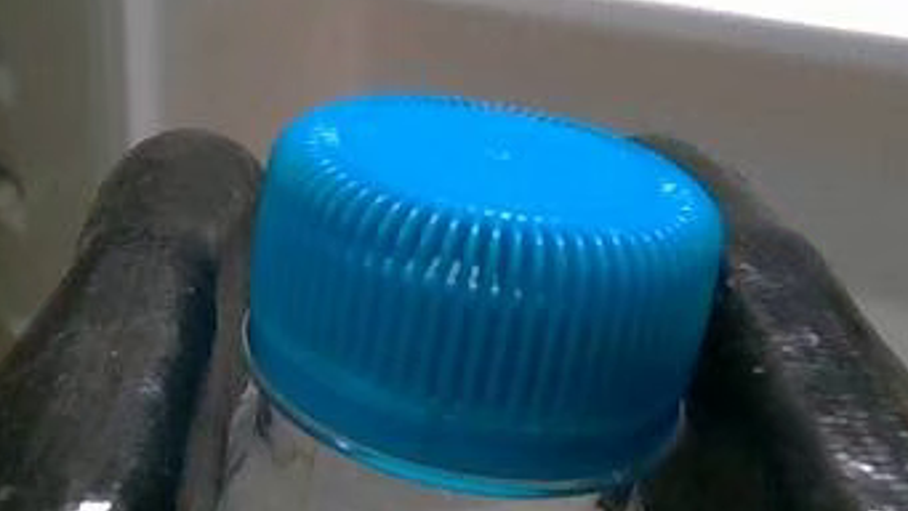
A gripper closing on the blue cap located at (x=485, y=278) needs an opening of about 29mm.
